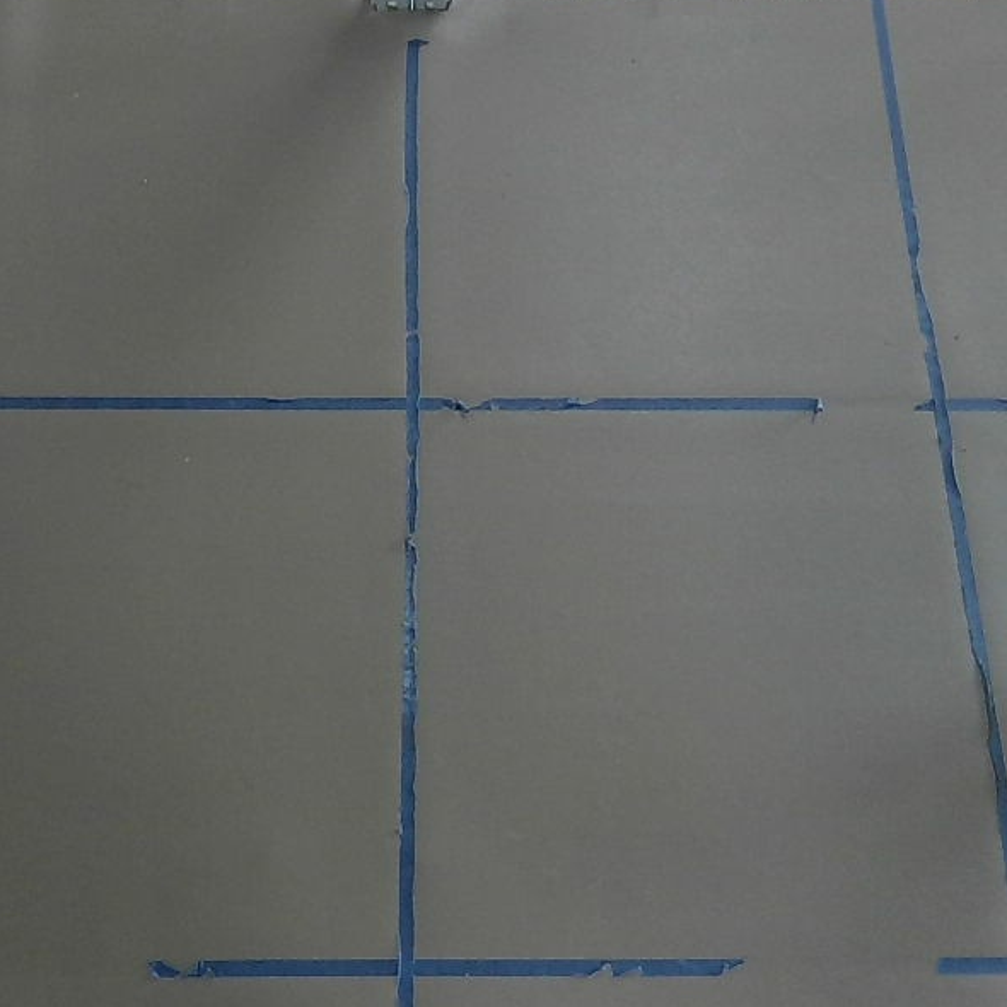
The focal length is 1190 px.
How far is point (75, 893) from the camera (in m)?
0.768
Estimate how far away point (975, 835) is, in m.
0.789
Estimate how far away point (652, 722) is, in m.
0.815
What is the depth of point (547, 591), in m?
0.849
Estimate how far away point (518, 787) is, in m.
0.796
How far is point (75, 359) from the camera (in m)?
0.907
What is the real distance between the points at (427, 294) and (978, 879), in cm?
57.1
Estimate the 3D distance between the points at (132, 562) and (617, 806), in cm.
37.8
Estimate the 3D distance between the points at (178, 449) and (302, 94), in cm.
33.3
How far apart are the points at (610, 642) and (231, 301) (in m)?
0.394
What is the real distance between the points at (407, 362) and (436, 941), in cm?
41.9
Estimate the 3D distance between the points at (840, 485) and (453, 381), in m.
0.297
